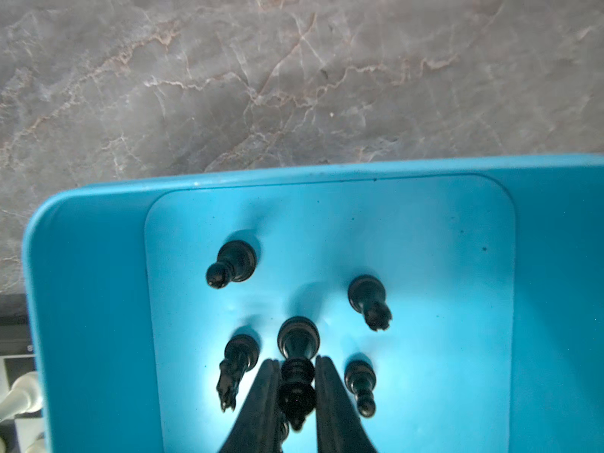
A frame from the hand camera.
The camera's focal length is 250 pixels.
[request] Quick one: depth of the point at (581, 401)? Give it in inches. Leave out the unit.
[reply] 3.6
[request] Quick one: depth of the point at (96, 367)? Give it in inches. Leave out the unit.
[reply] 3.9
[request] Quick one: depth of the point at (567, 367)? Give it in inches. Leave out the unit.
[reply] 3.8
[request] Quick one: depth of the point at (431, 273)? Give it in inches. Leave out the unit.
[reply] 4.9
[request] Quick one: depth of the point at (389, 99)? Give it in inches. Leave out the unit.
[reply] 4.7
